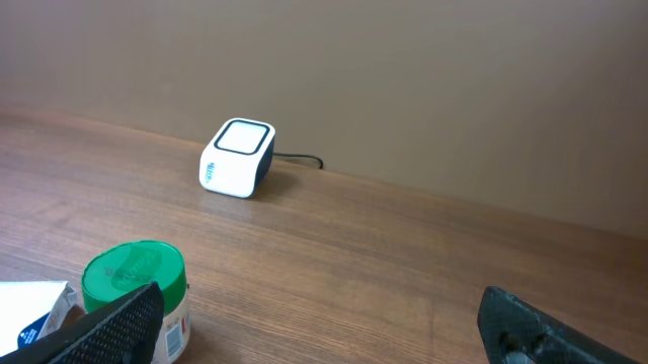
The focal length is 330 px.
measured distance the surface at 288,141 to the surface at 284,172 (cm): 7.0
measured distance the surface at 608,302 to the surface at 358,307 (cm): 32.6
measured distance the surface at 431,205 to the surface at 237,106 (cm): 40.8
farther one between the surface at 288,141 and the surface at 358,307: surface at 288,141
